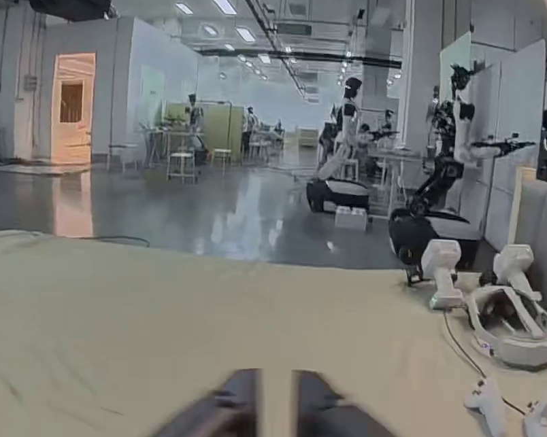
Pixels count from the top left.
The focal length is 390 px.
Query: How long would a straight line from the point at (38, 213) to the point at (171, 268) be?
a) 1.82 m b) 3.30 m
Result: b) 3.30 m
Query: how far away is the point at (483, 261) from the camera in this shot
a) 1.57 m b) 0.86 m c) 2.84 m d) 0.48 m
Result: c) 2.84 m
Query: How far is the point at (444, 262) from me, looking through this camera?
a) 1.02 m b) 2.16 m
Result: a) 1.02 m
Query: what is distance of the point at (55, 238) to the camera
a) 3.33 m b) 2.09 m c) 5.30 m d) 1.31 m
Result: d) 1.31 m
